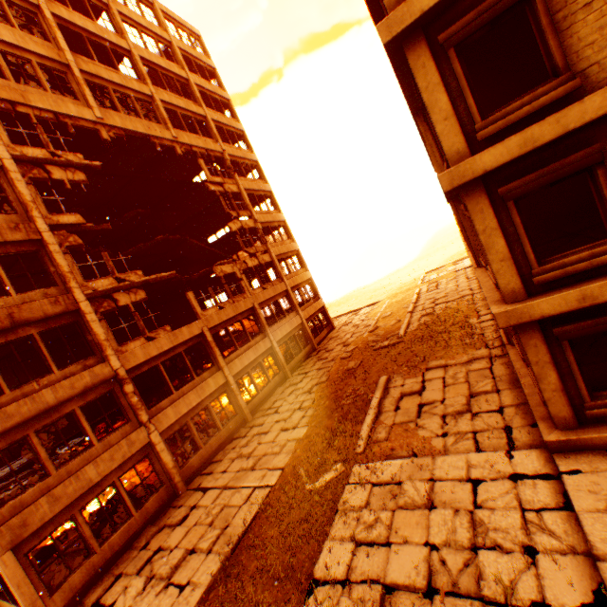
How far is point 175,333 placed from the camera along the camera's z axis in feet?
49.7

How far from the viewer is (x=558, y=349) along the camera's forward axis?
647 cm

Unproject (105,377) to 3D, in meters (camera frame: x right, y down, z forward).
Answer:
(-7.77, 2.89, 11.92)

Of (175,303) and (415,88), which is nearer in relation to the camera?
(415,88)

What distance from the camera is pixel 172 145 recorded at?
777 inches

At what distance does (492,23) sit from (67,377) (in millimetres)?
15312

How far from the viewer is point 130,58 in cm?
1934

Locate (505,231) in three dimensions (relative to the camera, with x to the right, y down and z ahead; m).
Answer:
(4.20, -1.48, 6.29)

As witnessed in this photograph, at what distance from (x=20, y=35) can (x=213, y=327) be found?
1597 cm

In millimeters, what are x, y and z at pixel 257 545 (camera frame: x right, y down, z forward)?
(-1267, 6674, 8359)

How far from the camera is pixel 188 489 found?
505 inches

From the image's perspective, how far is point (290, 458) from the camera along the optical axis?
38.2 ft

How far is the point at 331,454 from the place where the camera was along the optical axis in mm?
10008

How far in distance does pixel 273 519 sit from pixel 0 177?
15498 millimetres

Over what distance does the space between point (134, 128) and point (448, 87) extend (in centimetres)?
1793

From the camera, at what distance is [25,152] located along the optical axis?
12.3 metres

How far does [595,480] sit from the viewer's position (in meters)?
5.76

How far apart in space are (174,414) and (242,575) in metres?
7.60

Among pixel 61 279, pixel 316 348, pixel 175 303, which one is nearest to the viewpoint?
pixel 61 279

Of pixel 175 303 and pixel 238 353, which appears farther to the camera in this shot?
pixel 175 303

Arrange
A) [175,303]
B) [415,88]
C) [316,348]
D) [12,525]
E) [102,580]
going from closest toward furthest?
[415,88] < [12,525] < [102,580] < [316,348] < [175,303]

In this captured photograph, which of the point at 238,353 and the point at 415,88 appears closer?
the point at 415,88

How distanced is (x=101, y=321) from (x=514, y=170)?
14555 millimetres
